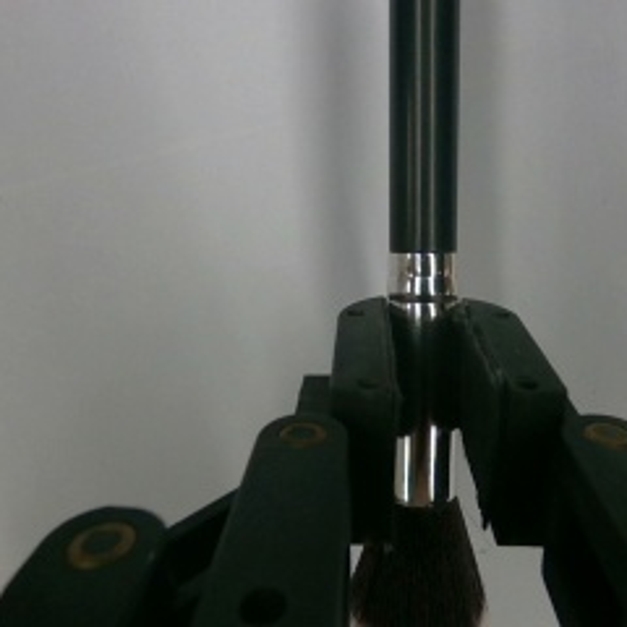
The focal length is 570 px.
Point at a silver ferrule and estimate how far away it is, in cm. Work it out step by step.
Location: (419, 286)
Opposite edges: (423, 254), (423, 505)
Size in the image = 505 − 254 = 251 px
Actual size ≈ 3.9 cm
Distance from the camera = focal length × actual size / size in the image = 570 × 3.9 / 251 = 8.9 cm
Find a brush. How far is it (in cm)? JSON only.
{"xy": [416, 576], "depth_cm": 8.1}
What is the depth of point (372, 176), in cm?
13.5
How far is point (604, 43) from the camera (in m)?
0.130
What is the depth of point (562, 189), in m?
0.136
